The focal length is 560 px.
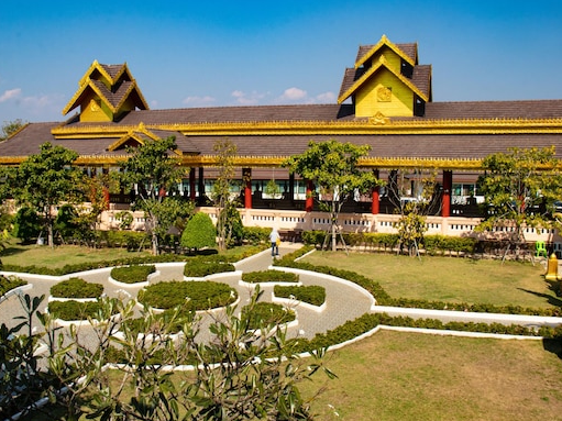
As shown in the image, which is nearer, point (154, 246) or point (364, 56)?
point (154, 246)

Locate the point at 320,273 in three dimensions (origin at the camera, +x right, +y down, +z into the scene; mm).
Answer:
(1488, 2360, 21298)

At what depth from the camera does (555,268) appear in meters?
19.6

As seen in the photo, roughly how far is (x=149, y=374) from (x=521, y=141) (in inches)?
947

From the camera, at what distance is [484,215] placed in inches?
1017

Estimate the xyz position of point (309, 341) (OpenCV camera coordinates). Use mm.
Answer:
(699, 3210, 13880)

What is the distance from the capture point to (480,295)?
18475mm

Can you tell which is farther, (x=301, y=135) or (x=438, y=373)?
(x=301, y=135)

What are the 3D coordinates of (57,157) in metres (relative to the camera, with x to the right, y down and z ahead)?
(-10.76, -2.54, 26.90)

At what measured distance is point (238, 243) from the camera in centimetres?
2807

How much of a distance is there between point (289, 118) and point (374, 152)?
6.77 m

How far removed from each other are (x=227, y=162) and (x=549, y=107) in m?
16.2

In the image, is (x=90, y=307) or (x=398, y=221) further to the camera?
(x=398, y=221)

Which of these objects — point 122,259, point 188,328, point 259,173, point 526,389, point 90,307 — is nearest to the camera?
point 188,328

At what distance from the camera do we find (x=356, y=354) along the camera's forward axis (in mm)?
13524

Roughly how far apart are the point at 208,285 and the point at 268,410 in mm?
13039

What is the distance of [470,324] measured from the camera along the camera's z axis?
49.3ft

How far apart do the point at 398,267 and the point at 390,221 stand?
412cm

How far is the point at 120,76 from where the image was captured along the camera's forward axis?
3647 cm

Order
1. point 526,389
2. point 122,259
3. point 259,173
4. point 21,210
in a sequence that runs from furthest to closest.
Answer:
point 259,173 > point 21,210 > point 122,259 > point 526,389

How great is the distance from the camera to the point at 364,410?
35.4 feet

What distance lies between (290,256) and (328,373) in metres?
17.9

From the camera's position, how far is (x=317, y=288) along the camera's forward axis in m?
17.9
